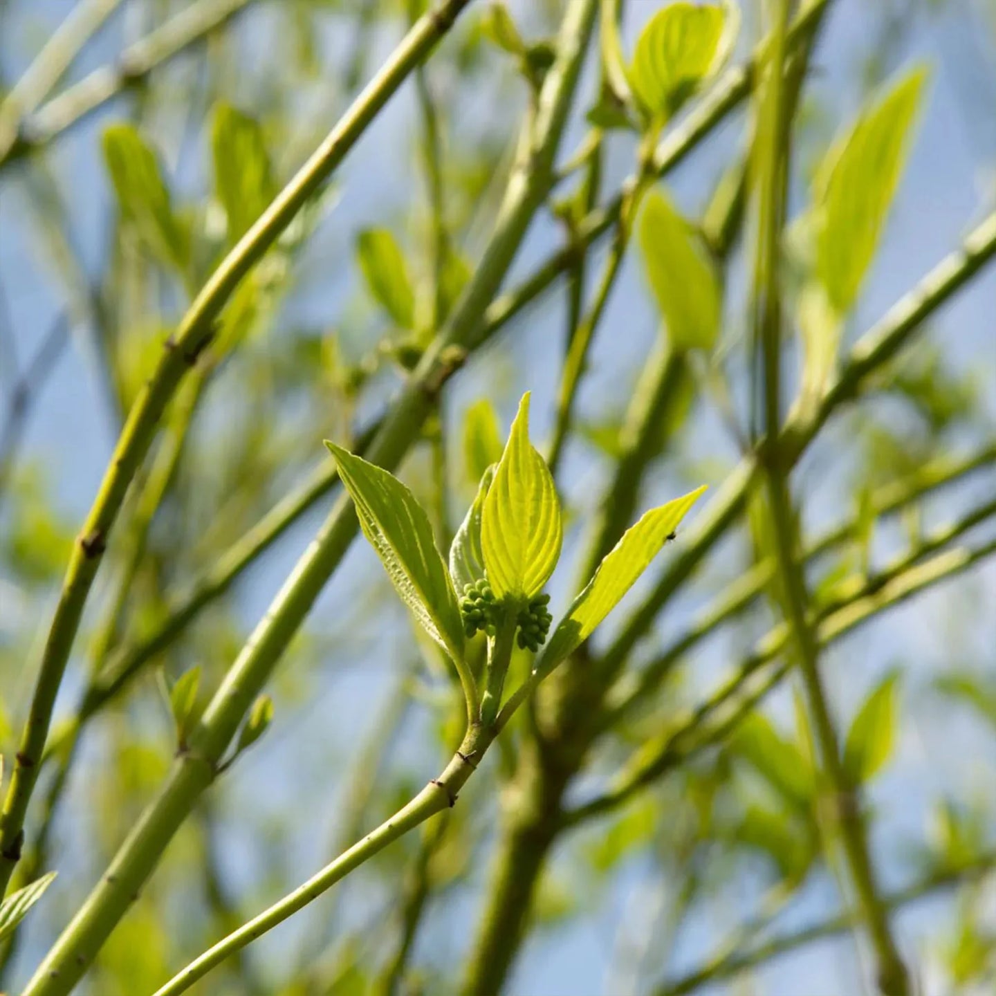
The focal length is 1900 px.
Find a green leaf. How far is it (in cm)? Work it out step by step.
Position in the image: (862, 188)
Edges: (826, 294), (914, 69)
Size in the image = √((914 - 826)² + (294 - 69)²) = 242 px
Physical size ≈ 4.5 cm
Distance = focal length · physical size / size in the image = 1900 · 4.5 / 242 = 35.3 cm
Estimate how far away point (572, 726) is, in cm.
45.9
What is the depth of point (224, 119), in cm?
40.1
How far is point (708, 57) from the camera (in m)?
0.35
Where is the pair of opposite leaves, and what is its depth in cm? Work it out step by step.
Position in the image: (496, 542)
Edges: (362, 524), (649, 563)
Size in the image = √((649 - 362)² + (563 - 524)²) = 290 px
Physical size ≈ 4.0 cm
Distance = focal length · physical size / size in the image = 1900 · 4.0 / 290 = 26.2 cm
